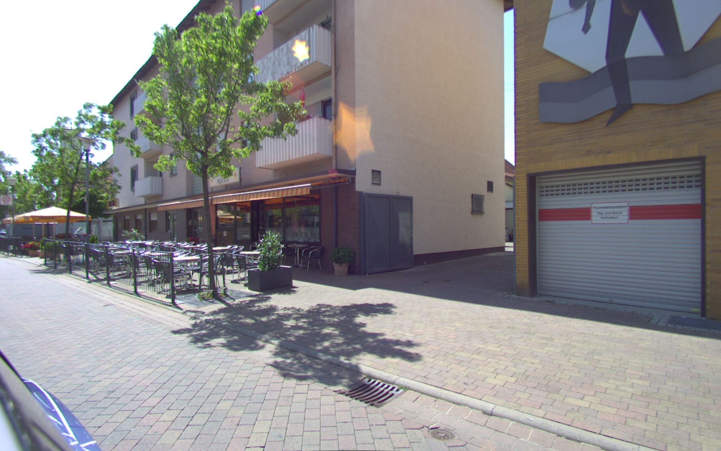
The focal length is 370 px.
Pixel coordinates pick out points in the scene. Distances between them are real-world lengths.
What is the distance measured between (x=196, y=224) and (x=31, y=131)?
27.9 feet

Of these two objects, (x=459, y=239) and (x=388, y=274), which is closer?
(x=388, y=274)

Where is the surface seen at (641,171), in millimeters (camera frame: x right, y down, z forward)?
(5002, -883, 6531)

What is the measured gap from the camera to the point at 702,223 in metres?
5.94

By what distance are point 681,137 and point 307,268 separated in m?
10.0

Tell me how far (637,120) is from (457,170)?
9.06 meters

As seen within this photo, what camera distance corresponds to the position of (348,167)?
38.2 ft

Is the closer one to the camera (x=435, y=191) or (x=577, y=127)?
(x=577, y=127)

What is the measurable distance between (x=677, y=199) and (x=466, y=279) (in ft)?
16.5

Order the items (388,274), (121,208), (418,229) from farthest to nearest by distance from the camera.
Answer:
(121,208) > (418,229) > (388,274)

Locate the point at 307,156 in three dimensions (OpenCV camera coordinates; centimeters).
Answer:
(-150, -211, 1195)

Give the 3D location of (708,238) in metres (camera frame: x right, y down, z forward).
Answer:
(5.57, 0.21, 5.91)

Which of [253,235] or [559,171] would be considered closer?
[559,171]

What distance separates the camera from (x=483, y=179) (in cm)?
1684

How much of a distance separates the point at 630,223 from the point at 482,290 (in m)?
3.09

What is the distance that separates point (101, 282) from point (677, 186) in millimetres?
13552

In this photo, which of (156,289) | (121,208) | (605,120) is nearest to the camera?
(605,120)

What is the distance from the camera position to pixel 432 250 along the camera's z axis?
1409cm

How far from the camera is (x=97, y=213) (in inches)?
1385

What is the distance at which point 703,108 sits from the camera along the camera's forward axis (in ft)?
18.8

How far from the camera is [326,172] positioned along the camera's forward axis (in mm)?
11148

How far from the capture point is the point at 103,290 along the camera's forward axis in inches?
377

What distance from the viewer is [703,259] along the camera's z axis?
234 inches
